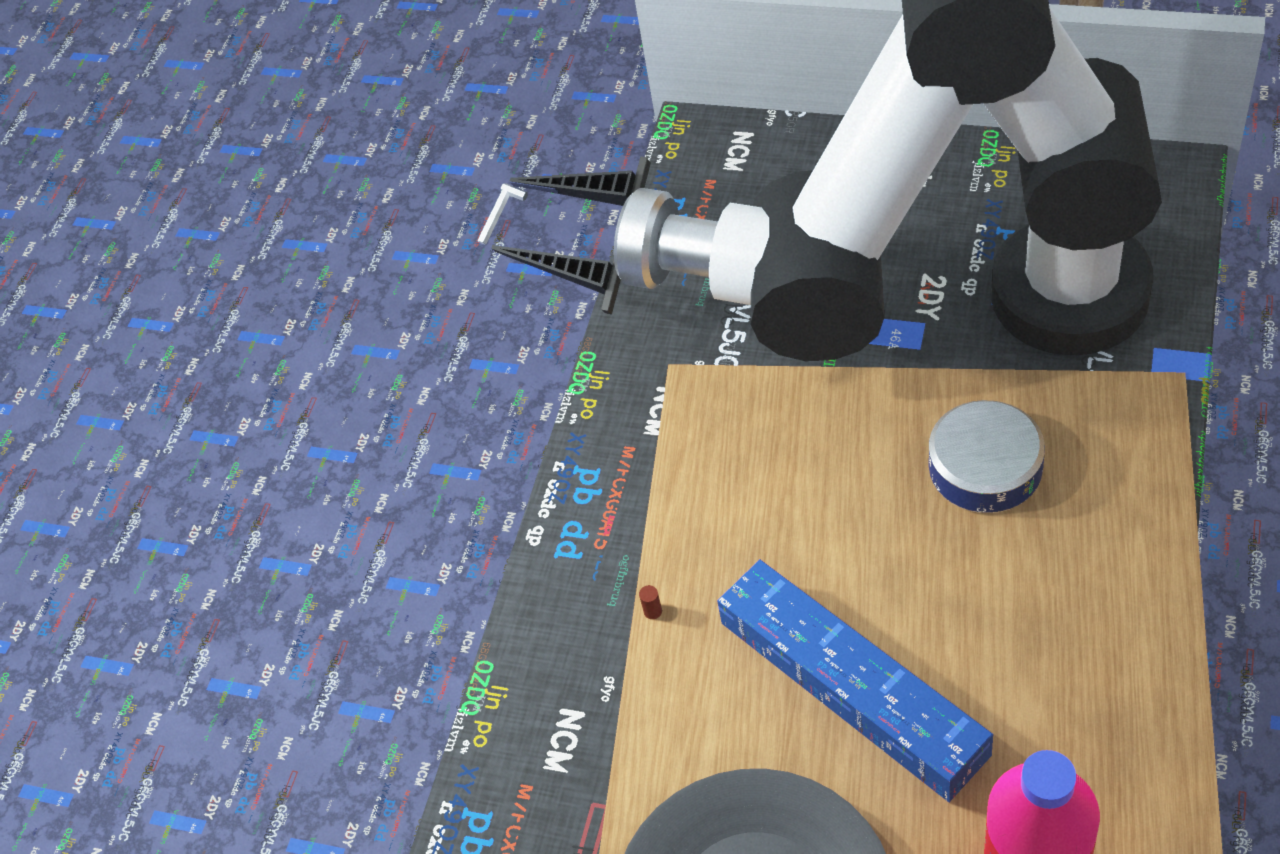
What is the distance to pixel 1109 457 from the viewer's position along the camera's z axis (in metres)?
1.286

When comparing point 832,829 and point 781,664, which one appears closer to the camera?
point 832,829

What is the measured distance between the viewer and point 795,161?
59.56 inches

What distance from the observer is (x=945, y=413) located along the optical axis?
4.236 ft

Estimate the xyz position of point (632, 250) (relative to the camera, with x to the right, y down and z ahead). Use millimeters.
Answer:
(-6, -130, 1256)

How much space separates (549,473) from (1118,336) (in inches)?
18.15

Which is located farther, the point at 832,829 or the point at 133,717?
the point at 133,717

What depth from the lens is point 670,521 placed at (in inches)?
51.36

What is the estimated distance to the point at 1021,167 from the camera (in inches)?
49.11

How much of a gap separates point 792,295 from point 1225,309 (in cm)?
110.5

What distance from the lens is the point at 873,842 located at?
111.5 cm

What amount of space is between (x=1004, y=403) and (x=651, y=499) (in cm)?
27.9

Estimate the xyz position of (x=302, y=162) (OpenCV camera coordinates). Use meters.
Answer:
(-0.494, -0.387, 2.487)

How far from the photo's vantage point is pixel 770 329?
122.8 centimetres

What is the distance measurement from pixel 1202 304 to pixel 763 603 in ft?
1.482

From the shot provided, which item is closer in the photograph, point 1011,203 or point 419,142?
point 1011,203

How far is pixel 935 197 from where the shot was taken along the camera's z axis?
4.809 ft
